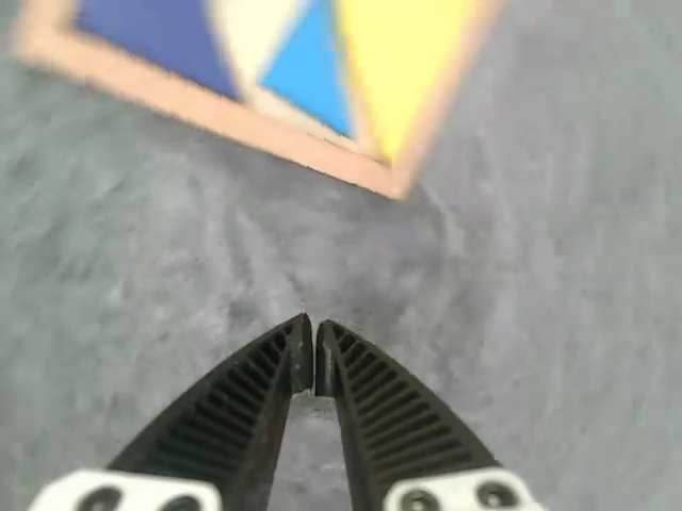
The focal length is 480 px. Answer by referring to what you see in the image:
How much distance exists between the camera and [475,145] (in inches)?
7.29

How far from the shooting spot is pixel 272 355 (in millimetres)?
117

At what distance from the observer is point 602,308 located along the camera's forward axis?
0.764 ft

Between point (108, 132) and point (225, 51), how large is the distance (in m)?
0.043

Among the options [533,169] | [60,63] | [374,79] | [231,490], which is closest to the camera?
[231,490]

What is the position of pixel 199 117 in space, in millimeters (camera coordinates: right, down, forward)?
(-46, -43, 148)

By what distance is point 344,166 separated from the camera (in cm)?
16.8

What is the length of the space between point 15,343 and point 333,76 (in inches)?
5.23

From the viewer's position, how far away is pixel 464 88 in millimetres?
177

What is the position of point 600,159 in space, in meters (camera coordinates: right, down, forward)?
(0.107, -0.042, 0.207)

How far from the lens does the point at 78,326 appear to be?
0.158 m

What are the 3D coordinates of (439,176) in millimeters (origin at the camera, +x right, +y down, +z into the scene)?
(34, -31, 184)

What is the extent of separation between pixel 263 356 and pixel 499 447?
170 mm

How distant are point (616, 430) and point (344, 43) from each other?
24.5 cm

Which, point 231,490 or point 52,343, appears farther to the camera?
point 52,343

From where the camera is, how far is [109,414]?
6.65 inches

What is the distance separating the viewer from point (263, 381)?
0.107m

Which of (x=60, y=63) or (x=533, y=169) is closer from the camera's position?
(x=60, y=63)

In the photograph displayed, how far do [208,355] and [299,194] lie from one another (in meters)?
0.067

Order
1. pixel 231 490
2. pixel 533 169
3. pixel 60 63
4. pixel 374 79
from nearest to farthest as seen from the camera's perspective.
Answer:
pixel 231 490 < pixel 60 63 < pixel 374 79 < pixel 533 169

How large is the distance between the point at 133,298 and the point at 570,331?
0.192 meters

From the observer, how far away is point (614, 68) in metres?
0.196
